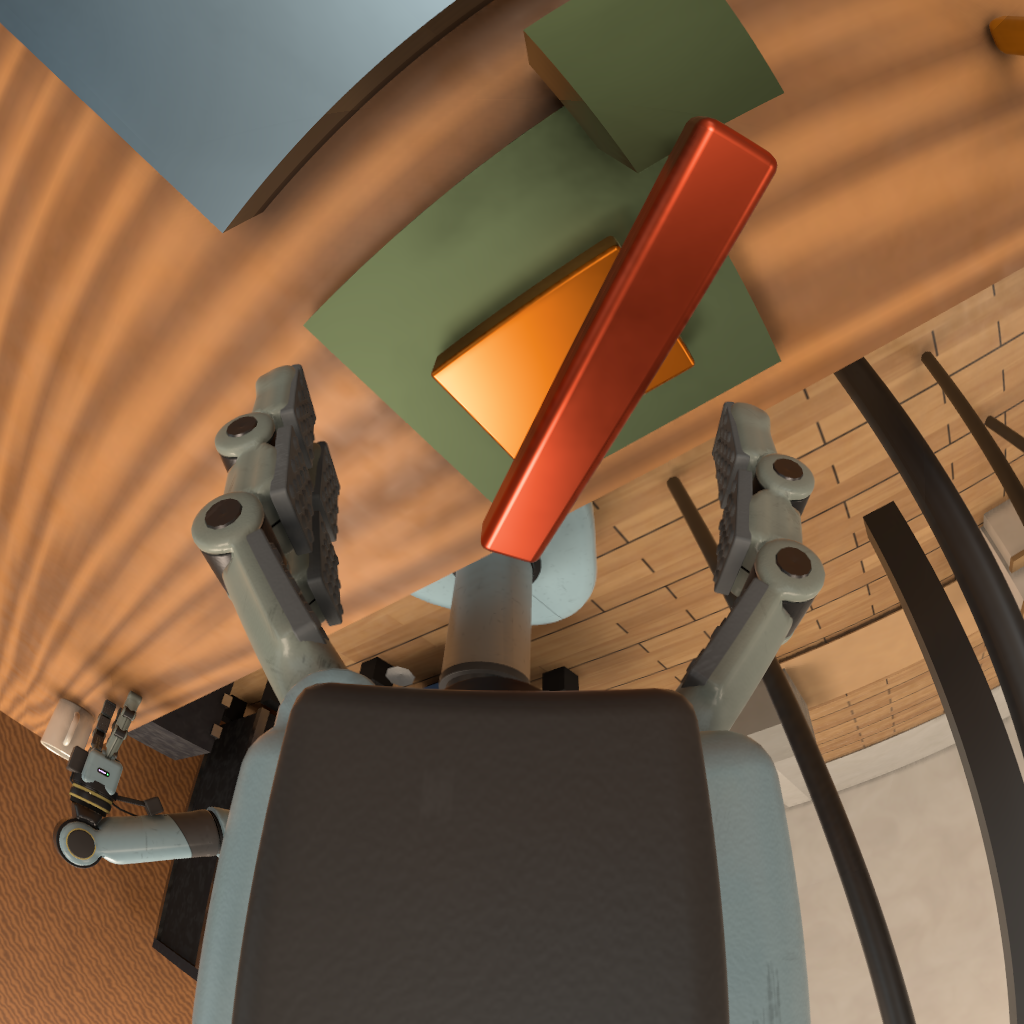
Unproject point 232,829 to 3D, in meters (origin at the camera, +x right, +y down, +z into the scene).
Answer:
(-0.032, 0.036, 0.046)

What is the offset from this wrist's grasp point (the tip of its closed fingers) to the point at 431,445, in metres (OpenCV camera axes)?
(-0.041, -0.008, 0.107)

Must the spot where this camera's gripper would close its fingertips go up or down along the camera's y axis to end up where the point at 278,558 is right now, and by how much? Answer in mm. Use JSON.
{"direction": "down", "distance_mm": 32}

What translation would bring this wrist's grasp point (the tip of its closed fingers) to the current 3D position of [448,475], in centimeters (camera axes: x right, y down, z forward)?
(-3.6, 0.5, 13.6)

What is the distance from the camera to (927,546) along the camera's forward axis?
1.396 metres

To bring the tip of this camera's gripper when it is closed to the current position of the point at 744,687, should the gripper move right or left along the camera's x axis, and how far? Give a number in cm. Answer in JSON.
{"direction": "right", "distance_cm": 3.7}

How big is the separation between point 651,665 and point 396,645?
95.7 cm

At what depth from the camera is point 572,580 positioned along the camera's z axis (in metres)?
1.146

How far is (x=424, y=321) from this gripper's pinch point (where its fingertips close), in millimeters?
92

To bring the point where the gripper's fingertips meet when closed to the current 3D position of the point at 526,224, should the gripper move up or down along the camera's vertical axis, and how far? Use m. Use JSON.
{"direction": "up", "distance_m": 0.083}

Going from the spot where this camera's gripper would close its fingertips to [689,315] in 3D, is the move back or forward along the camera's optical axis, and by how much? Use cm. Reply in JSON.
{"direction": "back", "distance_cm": 4.7}

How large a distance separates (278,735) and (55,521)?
0.449 metres

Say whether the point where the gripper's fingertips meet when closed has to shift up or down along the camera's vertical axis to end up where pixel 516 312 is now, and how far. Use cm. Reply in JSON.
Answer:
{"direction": "up", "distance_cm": 5.0}

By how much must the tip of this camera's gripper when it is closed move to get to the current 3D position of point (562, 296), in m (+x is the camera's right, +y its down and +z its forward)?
(0.016, -0.054, 0.036)

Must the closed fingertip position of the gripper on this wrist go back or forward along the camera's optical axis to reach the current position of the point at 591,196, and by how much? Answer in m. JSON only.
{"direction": "forward", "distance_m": 0.024}

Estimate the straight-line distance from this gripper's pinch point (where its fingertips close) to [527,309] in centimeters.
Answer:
6.4

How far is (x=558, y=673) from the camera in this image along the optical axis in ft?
6.210

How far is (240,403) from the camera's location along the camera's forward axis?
0.250 metres

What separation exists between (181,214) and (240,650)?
0.380 m

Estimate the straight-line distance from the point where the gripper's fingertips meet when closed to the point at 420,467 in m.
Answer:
0.142
